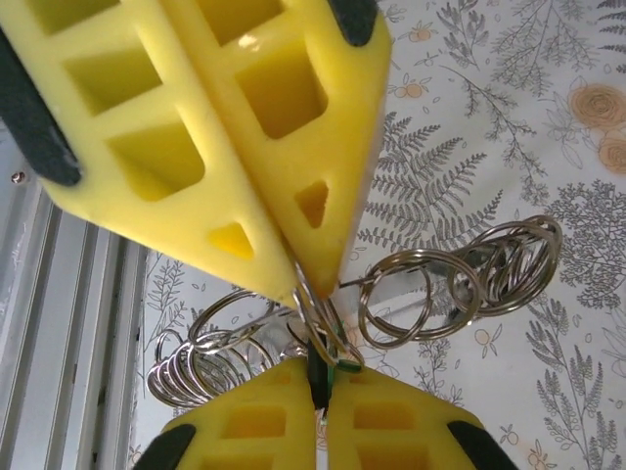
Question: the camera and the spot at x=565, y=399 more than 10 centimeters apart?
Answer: yep

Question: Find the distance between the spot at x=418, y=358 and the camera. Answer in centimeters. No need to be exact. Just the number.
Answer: 21

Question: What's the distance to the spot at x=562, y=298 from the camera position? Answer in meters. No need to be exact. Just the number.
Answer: 0.22

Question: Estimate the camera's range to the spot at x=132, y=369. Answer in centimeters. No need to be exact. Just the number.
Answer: 23

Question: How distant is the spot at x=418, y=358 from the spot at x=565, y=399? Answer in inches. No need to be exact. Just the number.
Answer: 3

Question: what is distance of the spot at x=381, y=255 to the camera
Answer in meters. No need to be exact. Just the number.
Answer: 0.24

